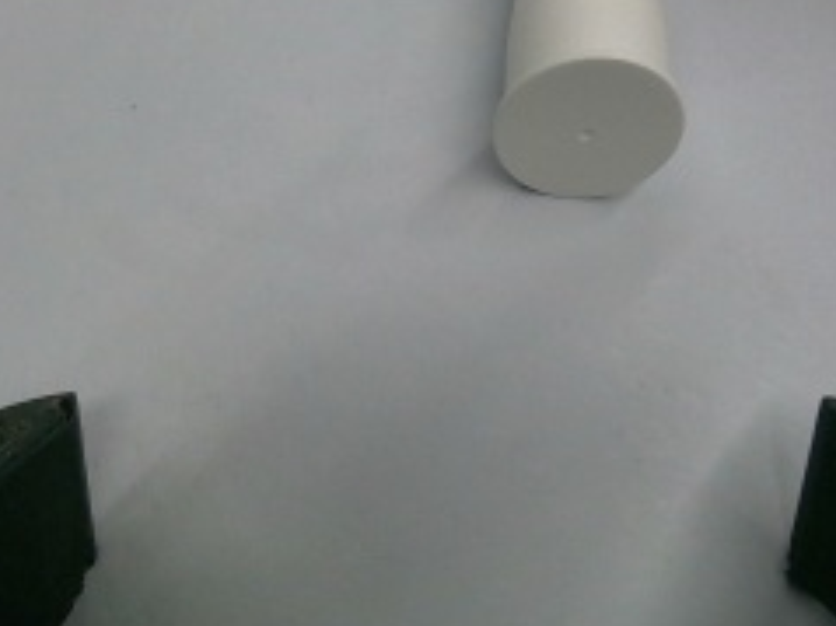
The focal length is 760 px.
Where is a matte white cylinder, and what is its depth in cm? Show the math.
Location: (589, 124)
Endpoints: (508, 75), (666, 75)
Size in pixels = 666 - 508 = 158 px
Physical size ≈ 2.1 cm
Depth = focal length × physical size / size in pixels = 760 × 2.1 / 158 = 10.1 cm
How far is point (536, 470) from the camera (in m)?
0.105
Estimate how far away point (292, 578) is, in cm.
9.9
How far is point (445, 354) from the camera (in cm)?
11.3
